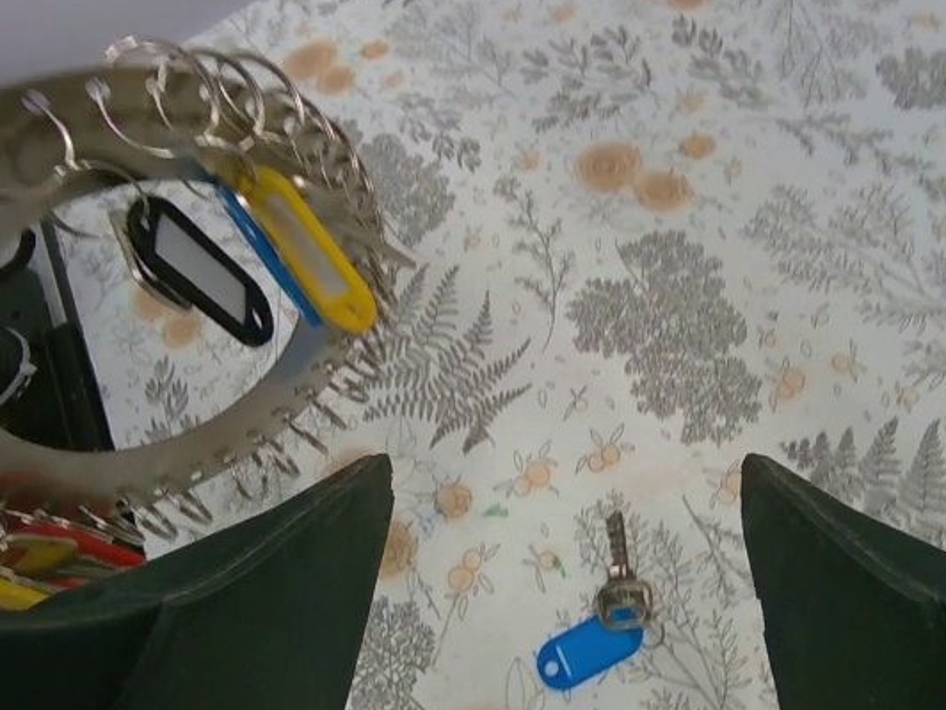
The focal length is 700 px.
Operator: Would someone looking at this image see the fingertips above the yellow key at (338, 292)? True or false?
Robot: False.
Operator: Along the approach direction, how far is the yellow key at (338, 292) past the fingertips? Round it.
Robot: The yellow key at (338, 292): 5 centimetres.
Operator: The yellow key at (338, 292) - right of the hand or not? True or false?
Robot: false
